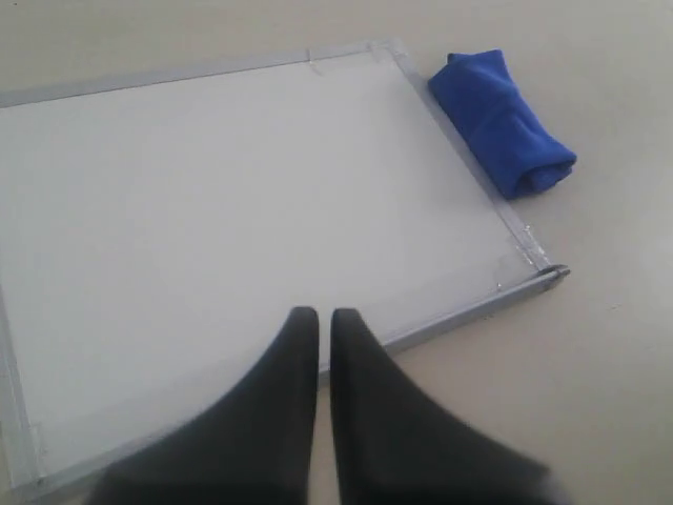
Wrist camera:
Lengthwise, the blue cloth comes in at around 16.1 centimeters.
